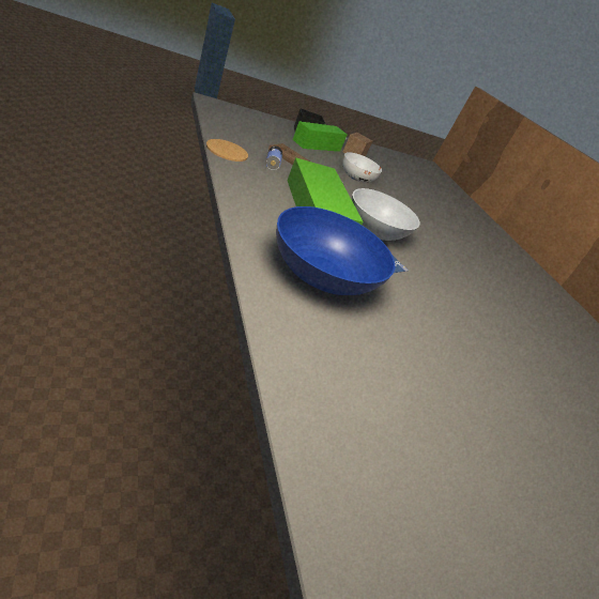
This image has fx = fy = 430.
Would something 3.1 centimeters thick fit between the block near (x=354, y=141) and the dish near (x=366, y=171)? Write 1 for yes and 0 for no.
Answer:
1
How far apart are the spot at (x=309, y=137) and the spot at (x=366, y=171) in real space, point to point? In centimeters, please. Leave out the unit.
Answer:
18.4
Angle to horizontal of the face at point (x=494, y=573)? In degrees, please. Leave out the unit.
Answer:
0
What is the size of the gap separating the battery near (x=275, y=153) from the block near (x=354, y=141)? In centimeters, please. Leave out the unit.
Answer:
29.3
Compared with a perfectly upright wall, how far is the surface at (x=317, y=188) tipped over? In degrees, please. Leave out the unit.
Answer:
90
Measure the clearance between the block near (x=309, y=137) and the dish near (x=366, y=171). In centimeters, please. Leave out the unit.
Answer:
8.4
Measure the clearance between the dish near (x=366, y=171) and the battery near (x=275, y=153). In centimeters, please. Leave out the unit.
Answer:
17.4
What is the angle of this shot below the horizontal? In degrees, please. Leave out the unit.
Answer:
36
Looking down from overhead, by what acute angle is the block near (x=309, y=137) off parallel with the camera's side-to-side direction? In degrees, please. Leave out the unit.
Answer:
37
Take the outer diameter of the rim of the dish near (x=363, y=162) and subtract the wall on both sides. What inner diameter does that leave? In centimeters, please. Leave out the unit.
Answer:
10.1
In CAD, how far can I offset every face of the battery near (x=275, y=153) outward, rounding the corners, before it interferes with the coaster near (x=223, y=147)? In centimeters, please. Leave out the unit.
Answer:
4.1
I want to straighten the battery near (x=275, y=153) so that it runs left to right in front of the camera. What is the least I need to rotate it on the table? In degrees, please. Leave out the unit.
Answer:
88
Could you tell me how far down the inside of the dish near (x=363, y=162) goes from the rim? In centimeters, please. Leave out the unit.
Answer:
3.3
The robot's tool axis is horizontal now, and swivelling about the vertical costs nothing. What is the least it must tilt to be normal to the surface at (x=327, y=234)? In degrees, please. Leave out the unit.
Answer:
40
